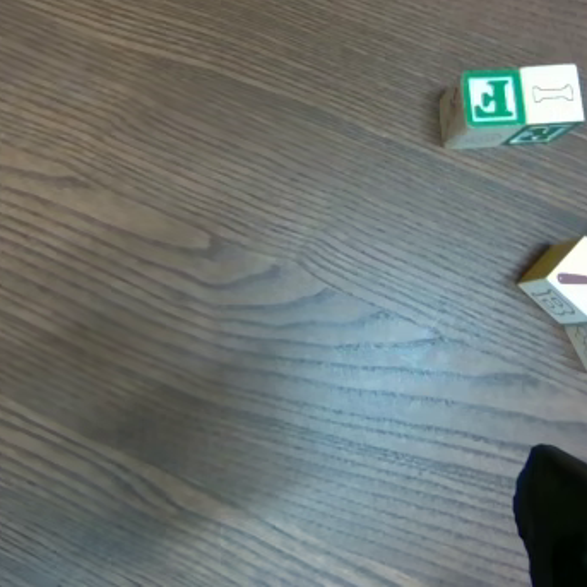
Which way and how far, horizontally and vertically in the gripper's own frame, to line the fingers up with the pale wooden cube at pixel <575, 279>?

You'd move 17.0cm right and 4.4cm down.

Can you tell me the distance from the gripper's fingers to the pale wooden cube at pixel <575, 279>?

24.3cm from the fingertips.

